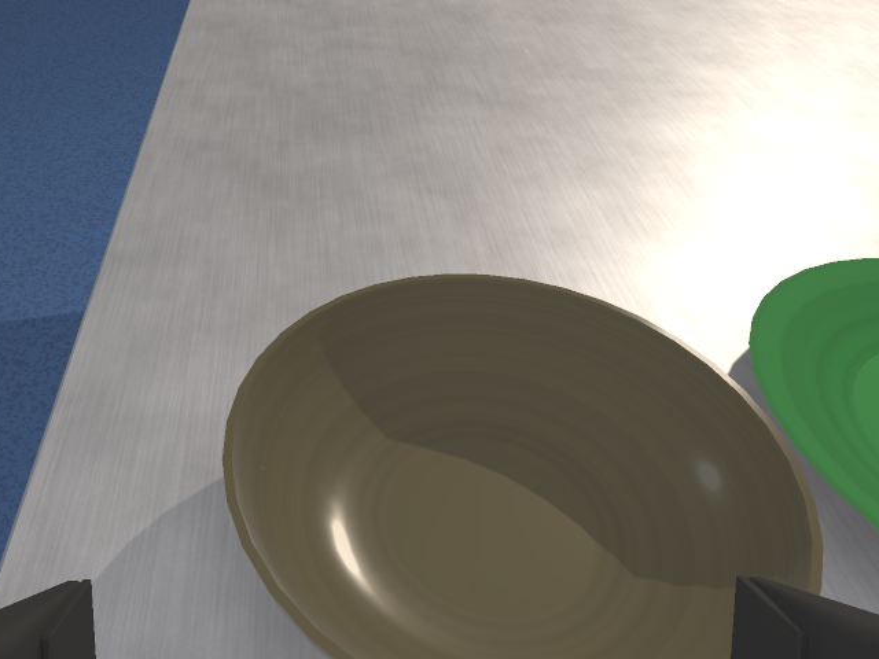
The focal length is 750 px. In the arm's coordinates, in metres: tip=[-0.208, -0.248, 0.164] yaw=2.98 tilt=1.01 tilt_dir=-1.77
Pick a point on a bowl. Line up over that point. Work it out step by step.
Bowl: at (507, 479)
Where the gripper would land if lowered straight down: below the image
Gap right in the image ≈ 0.058 m
Gap up in the image ≈ 0.124 m
Image right, in the arm's axes = (cos(yaw), sin(yaw)) = (cos(2.98), sin(2.98)) = (-0.987, 0.161)
Image up, in the arm's axes = (-sin(yaw), cos(yaw)) = (-0.161, -0.987)
Move = gap right × image right + gap up × image up = 0.058 × (-0.987, 0.161) + 0.124 × (-0.161, -0.987) = (-0.077, -0.113) m
New position = tip + move = (-0.208, -0.248) + (-0.077, -0.113) = (-0.285, -0.361) m
Distance to move = √((-0.077)² + (-0.113)²) = 0.137 m
Lined up already (within 0.02 m)? 0.137 ≥ 0.02, so no
